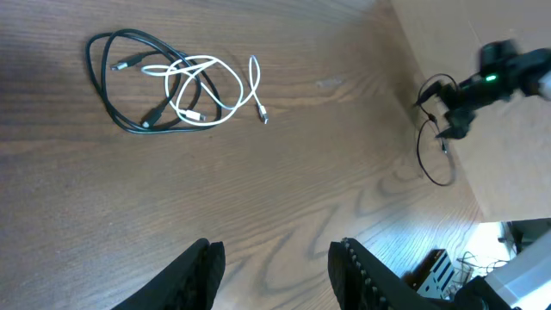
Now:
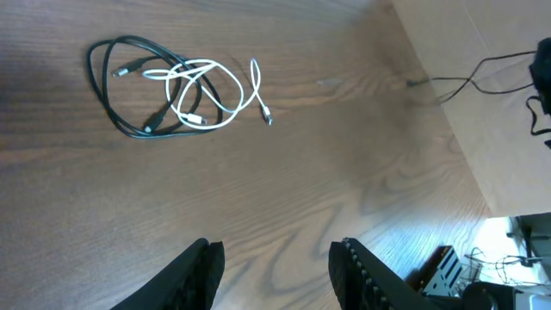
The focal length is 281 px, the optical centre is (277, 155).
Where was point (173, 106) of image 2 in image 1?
[172, 102]
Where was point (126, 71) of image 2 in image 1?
[125, 65]
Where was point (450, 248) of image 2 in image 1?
[443, 251]
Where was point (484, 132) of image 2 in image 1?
[479, 137]
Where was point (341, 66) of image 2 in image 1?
[340, 68]
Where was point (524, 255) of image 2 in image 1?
[514, 260]
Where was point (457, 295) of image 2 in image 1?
[448, 298]
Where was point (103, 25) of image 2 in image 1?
[103, 18]
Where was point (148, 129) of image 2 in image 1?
[146, 124]
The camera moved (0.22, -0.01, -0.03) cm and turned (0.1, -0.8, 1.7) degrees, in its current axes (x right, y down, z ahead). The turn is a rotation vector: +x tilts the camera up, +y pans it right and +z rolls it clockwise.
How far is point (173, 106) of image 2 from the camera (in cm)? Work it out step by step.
In image 1: (172, 102)
Lens distortion: small
Without the rotation = (172, 102) rotated by (-0.1, 0.8, -1.7) degrees = (175, 106)
Shift in x = 175 - 173 = 2 px, too small to triangulate
Estimated depth ~ 35.9 cm
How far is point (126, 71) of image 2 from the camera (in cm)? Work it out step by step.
In image 1: (125, 65)
Lens distortion: small
Without the rotation = (125, 65) rotated by (-0.1, 0.8, -1.7) degrees = (128, 71)
Shift in x = 128 - 126 = 2 px, too small to triangulate
Estimated depth ~ 33.2 cm
